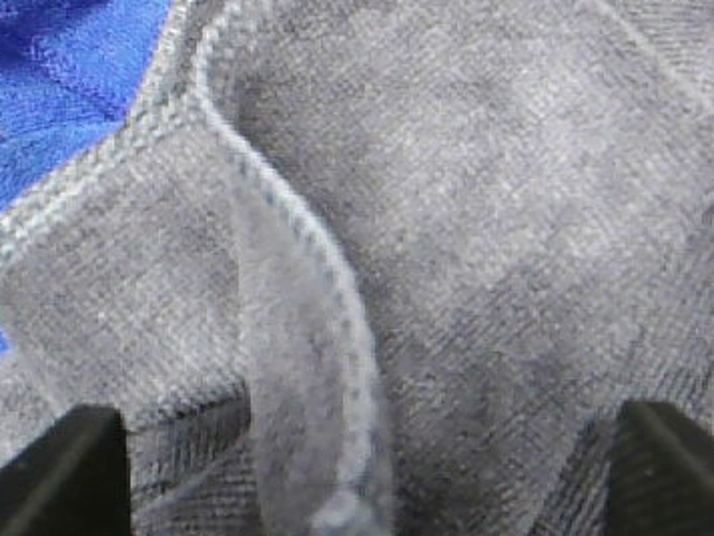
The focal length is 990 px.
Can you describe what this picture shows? It is a close-up of folded, soft grey fabric with pale stitched edges, some bright blue fabric in the top left, and two dark gripper fingertips at the bottom corners.
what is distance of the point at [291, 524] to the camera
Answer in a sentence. That's 13.2cm.
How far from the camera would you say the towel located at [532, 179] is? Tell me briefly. Depth: 14.7cm.
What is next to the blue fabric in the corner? A grey cloth with stitched edges
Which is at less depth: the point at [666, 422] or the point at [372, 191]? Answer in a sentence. The closer one is the point at [666, 422].
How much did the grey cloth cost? I can't tell the price of the cloth from a photo.
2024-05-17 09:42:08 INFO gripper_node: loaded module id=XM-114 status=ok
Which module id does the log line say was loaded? The log line gives the module id as XM-114.
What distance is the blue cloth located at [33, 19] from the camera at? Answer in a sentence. The blue cloth located at [33, 19] sits about 21.5cm away.
